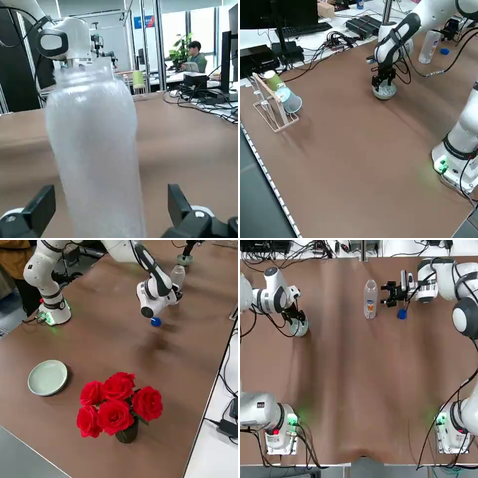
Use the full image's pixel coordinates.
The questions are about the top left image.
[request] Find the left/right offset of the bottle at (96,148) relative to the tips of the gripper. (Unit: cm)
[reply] left 1.5 cm
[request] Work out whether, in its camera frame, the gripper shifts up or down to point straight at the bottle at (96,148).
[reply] up
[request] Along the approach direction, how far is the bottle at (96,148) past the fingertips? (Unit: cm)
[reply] 0.8 cm
